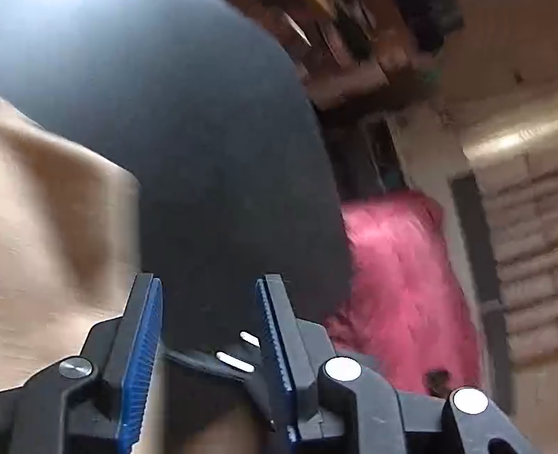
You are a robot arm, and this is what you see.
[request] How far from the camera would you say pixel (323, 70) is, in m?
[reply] 2.153 m
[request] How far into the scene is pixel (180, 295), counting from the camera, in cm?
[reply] 41.5 cm
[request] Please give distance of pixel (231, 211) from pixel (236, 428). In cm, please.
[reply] 31.0 cm
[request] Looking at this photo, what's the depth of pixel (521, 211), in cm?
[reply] 277.9 cm
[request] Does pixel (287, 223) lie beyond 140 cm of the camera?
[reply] nope
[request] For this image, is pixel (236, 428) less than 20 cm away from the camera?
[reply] nope
